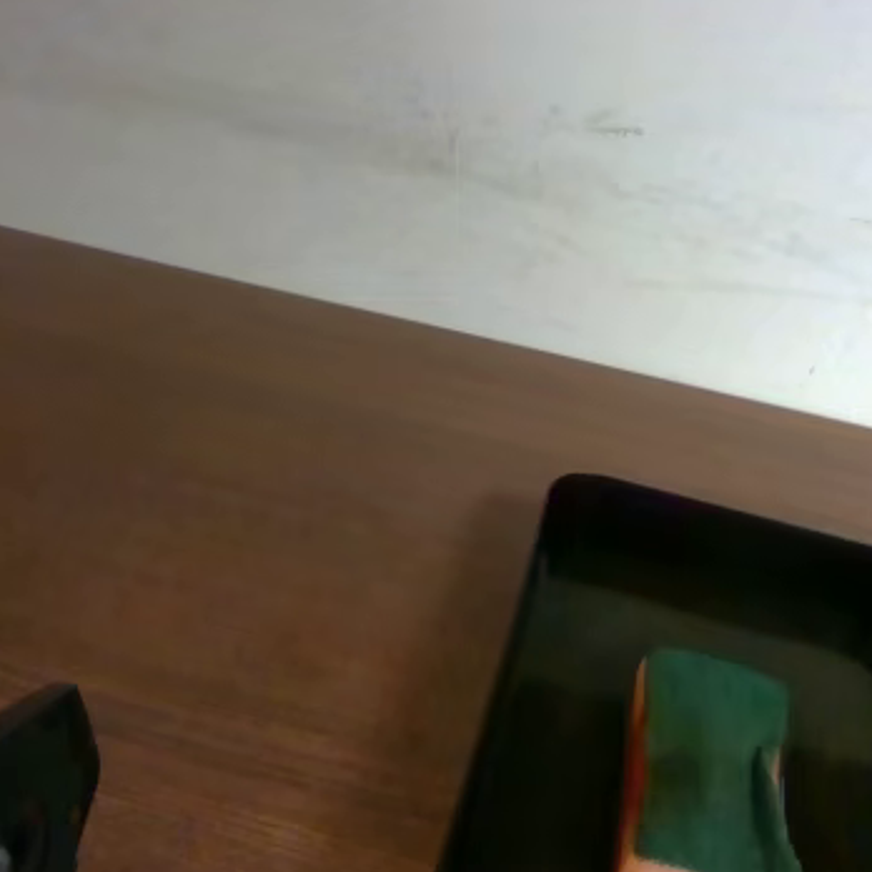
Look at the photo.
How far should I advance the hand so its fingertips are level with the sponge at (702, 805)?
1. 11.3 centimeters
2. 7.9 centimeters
1
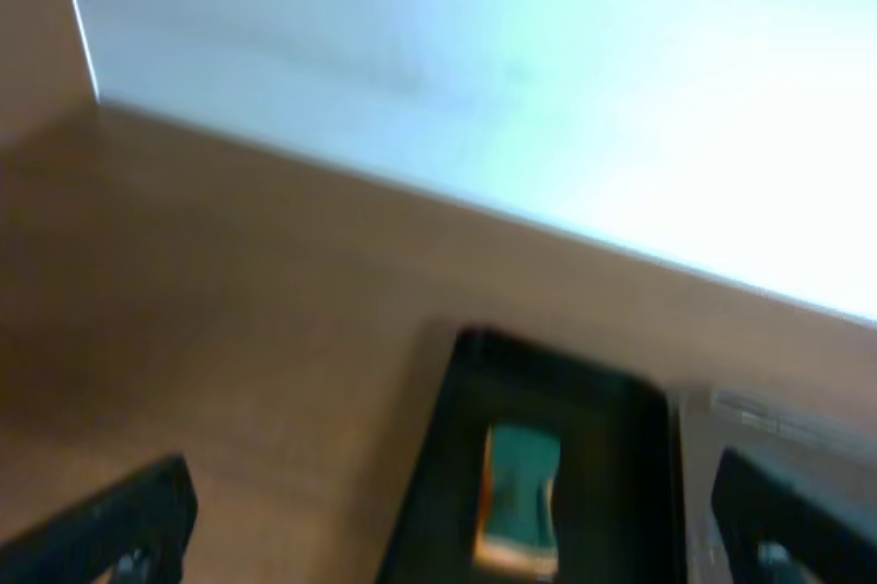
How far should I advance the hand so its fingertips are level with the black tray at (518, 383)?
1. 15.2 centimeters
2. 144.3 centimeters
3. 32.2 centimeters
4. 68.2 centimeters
3
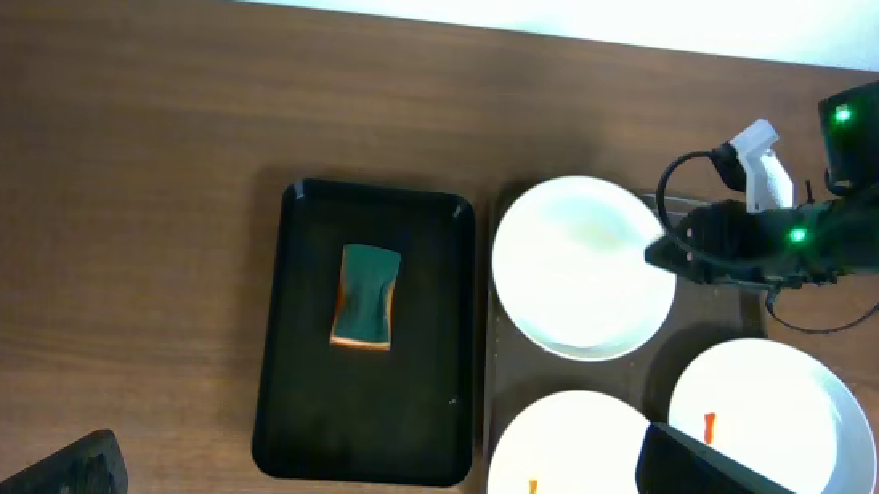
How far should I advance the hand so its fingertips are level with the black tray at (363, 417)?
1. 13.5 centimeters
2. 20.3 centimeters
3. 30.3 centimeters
3
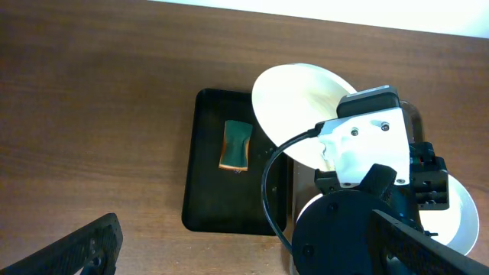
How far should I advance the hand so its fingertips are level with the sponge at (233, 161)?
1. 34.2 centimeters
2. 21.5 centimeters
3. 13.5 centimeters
1
